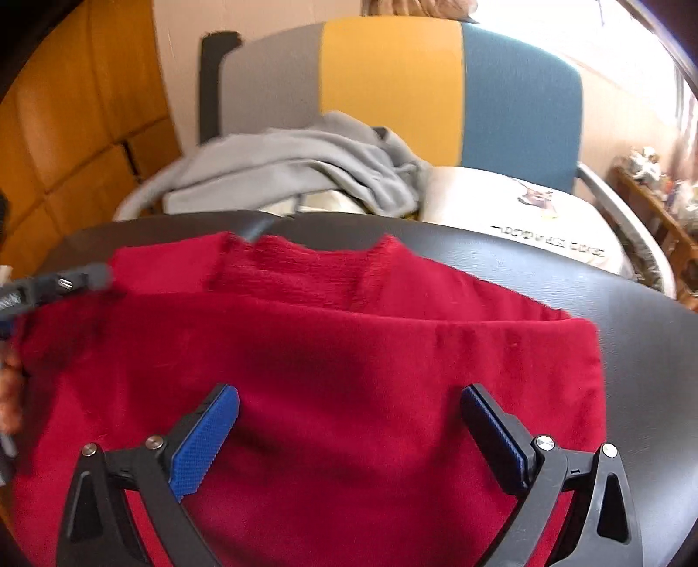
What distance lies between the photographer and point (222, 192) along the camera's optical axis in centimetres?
52.6

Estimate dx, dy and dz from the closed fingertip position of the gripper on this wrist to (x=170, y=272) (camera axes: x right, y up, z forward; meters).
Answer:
(-0.157, 0.065, 0.066)

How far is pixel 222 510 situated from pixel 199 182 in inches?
27.98

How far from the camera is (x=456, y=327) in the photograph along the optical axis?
117 millimetres

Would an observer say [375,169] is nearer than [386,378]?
No

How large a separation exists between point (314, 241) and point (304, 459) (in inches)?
8.04

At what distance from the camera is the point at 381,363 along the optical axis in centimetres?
10.7

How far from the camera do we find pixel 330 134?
56.0 cm

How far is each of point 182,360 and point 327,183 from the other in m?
0.484

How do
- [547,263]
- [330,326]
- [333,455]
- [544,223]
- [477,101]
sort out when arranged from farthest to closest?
[477,101]
[544,223]
[547,263]
[330,326]
[333,455]

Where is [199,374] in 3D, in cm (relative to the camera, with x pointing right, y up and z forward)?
(-7.6, -3.5, 11.7)

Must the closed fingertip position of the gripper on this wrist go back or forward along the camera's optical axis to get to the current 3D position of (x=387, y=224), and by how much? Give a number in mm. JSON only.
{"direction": "forward", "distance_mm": 135}

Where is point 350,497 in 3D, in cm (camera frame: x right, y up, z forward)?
(0.1, -7.6, 8.6)

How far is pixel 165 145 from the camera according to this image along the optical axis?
94.0cm

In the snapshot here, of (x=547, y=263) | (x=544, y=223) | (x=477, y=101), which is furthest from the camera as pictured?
(x=477, y=101)

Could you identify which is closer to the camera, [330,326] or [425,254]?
[330,326]

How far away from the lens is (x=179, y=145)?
103.1 centimetres

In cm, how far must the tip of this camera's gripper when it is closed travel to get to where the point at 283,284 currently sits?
8.1

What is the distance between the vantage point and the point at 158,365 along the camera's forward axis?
120 mm

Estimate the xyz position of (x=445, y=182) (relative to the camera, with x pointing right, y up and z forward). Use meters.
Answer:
(0.205, 0.260, 0.503)

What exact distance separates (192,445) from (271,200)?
20.55 inches

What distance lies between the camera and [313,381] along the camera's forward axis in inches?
4.31

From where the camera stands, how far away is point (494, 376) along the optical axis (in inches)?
4.24

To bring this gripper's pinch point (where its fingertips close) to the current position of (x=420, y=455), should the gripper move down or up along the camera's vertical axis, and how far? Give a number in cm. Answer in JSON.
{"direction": "down", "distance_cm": 2.4}

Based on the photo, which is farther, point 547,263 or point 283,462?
point 547,263

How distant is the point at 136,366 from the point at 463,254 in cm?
26.4

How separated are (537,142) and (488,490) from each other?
2.624ft
